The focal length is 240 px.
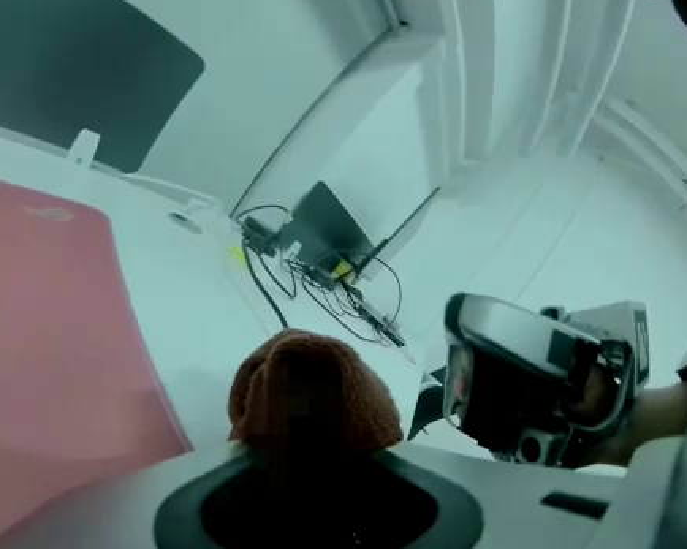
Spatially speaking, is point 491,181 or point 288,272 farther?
point 491,181

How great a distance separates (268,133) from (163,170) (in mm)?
359

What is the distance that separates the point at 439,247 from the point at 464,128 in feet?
2.544

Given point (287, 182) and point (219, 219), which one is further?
point (287, 182)

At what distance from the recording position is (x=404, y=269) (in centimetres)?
165.3

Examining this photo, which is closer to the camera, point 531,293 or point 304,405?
point 304,405

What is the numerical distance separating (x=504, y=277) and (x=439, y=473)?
1.718 m

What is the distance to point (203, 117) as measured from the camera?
567 mm

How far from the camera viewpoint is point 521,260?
4.685 ft

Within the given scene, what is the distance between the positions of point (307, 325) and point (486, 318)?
30.0 centimetres

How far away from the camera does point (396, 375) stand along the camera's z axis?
495 mm

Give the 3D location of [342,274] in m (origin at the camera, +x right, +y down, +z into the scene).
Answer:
(-0.003, -0.001, 1.054)

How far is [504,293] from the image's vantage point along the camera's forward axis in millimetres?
1421

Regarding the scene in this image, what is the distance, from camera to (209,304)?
0.723ft

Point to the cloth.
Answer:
[311,391]

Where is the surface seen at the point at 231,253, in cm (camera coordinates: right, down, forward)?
(-20.0, -4.2, 40.6)

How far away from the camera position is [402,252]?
66.18 inches

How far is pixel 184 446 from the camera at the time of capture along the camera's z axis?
0.276ft
